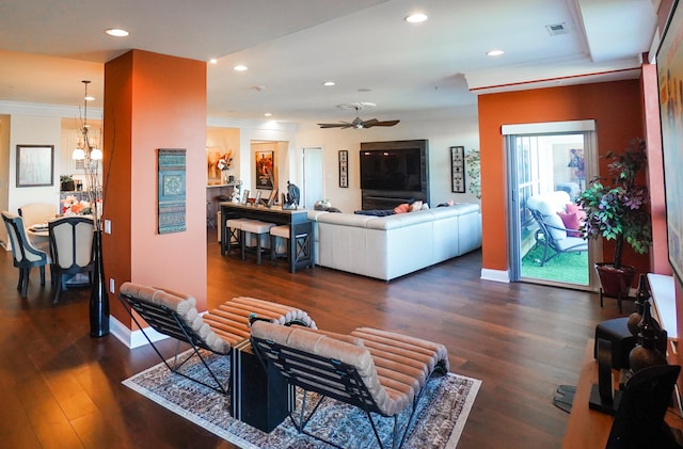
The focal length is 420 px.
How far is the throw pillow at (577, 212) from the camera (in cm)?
551.2
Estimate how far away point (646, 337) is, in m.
1.697
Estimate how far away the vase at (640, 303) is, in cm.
192.8
